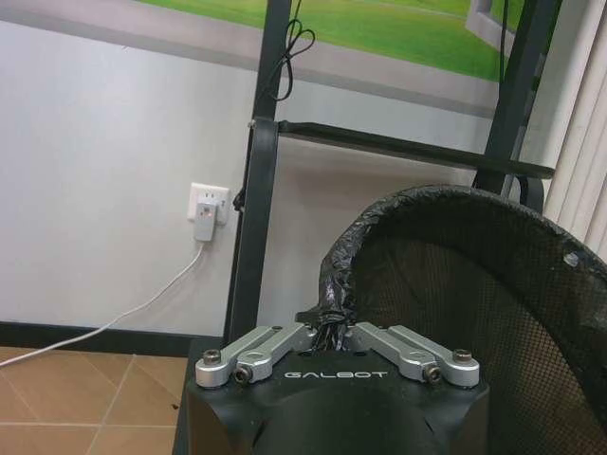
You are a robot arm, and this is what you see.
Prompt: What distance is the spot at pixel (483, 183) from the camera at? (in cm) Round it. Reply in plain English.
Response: Along the camera's viewing axis, the spot at pixel (483, 183) is 82 cm out.

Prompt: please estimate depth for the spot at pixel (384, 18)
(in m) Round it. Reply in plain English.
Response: The camera sees the spot at pixel (384, 18) at a depth of 0.81 m.

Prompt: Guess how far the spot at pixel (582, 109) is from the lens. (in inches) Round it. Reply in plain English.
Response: Seen from the camera, the spot at pixel (582, 109) lies at a depth of 31 in.

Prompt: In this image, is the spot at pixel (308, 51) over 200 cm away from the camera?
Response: no

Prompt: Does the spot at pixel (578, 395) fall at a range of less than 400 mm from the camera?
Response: yes

